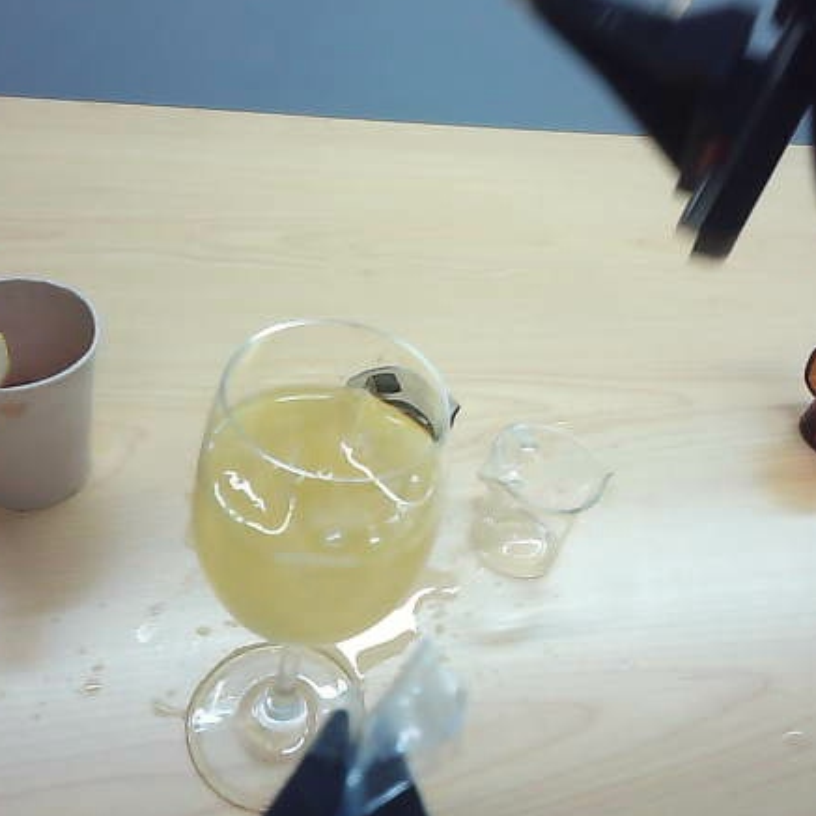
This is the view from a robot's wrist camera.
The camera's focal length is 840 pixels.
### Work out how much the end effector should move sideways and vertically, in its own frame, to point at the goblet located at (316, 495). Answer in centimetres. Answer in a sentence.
To line the gripper up with the goblet located at (316, 495) in its own frame, it should move 2.7 cm left and 6.0 cm down.

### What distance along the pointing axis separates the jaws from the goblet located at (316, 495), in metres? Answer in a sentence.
The approach depth from the fingertips to the goblet located at (316, 495) is about 0.133 m.

